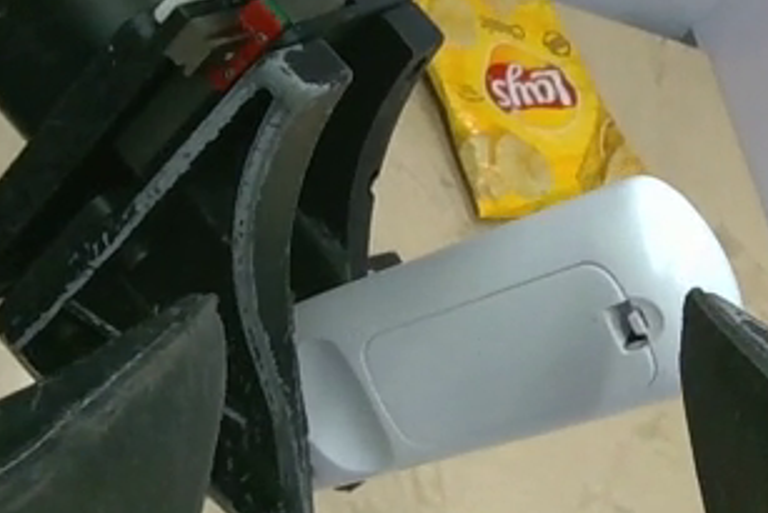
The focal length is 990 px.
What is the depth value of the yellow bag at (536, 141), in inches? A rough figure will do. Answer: 27 inches.
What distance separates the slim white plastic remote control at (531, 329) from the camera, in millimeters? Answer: 193 millimeters.
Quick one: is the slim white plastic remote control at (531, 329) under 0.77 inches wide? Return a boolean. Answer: False
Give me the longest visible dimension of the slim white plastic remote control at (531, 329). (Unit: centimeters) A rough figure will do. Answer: 10 centimeters.
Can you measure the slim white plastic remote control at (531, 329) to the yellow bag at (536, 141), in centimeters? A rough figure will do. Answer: 50 centimeters.
